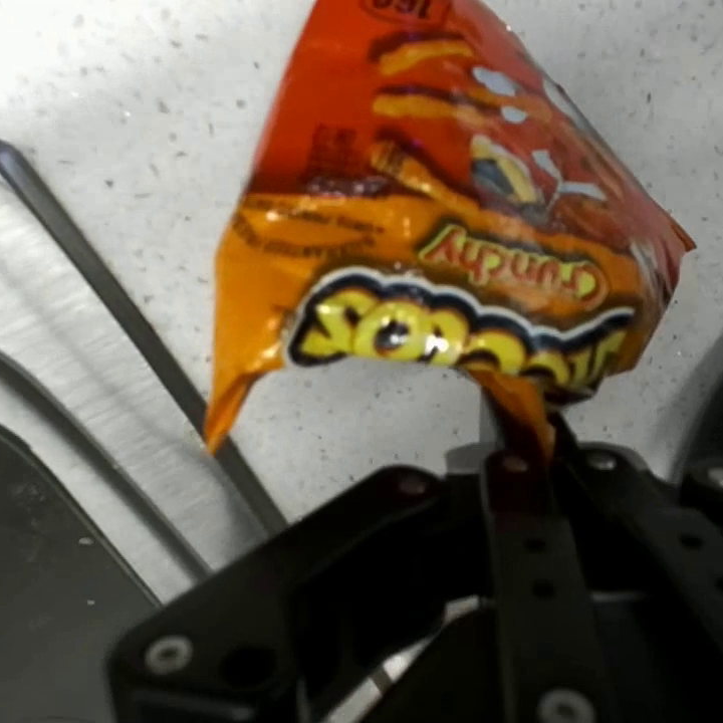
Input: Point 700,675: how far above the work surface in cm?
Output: Its height is 16.0 cm.
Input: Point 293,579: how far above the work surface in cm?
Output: It's 12.9 cm up.
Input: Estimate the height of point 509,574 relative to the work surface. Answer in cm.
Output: Its height is 14.3 cm.
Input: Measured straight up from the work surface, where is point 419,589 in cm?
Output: It's 11.8 cm up.
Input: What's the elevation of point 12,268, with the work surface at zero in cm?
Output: Its height is 0.0 cm.
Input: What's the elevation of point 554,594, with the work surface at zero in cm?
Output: Its height is 14.9 cm.
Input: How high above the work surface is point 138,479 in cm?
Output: It's 0.0 cm up.
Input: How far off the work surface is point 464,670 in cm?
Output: Its height is 15.0 cm.
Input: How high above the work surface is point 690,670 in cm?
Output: Its height is 15.9 cm.
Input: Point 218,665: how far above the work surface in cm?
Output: It's 14.2 cm up.
